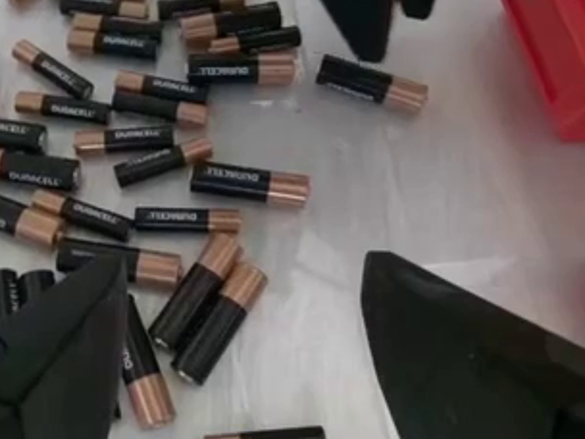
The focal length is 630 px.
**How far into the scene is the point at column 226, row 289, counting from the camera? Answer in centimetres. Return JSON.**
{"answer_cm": 23.9}

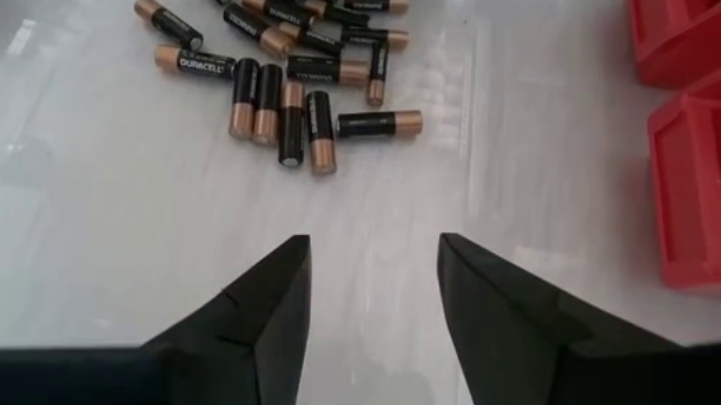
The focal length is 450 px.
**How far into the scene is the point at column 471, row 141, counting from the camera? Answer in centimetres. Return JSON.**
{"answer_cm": 26.9}

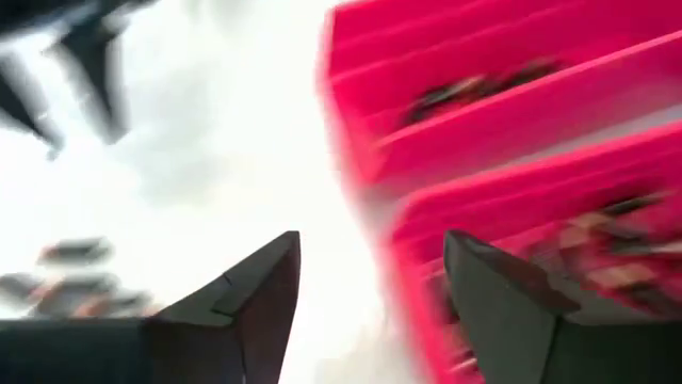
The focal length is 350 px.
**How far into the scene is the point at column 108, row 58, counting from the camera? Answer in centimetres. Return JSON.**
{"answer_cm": 22.5}

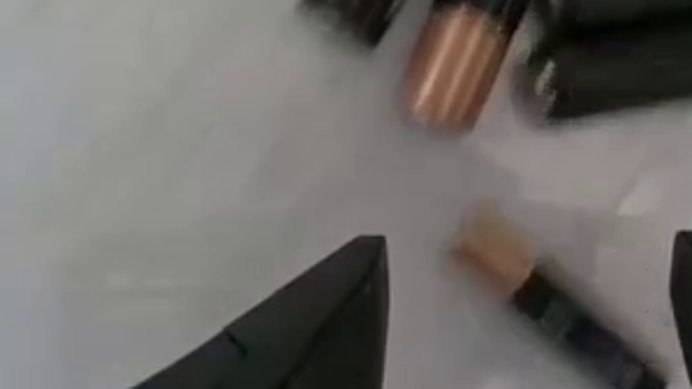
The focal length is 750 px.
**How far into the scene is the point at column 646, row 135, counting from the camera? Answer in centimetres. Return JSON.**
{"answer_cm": 12.5}

